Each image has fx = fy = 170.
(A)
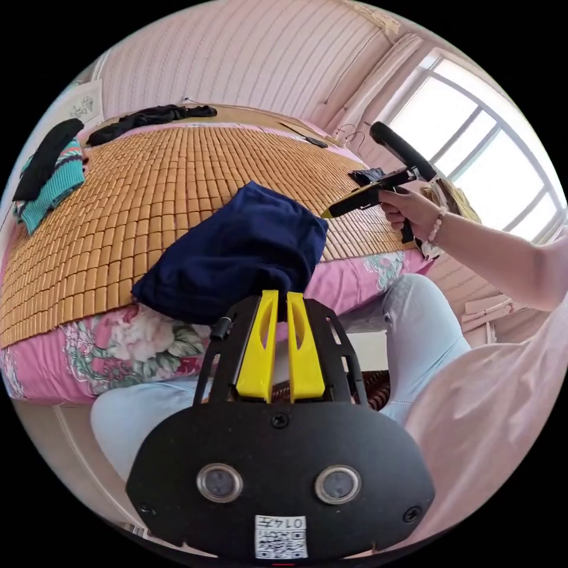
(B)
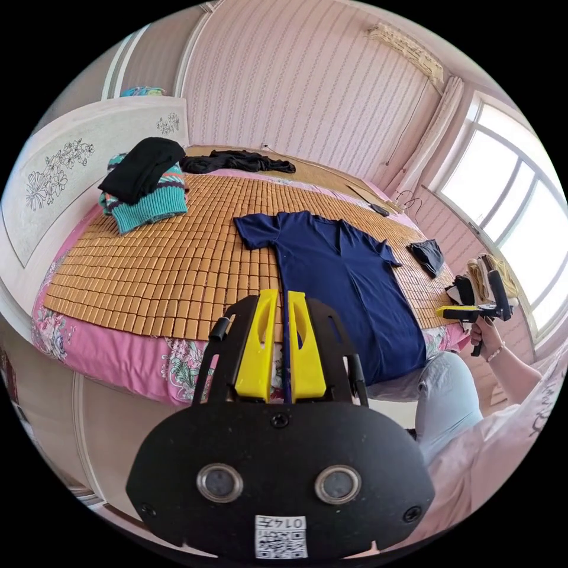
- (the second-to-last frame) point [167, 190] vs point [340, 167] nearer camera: point [167, 190]
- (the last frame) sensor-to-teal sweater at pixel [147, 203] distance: 351 mm
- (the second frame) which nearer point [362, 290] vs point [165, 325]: point [165, 325]
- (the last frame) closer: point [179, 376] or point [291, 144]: point [179, 376]
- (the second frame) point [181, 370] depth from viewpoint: 234 mm
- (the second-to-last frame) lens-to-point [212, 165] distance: 348 mm
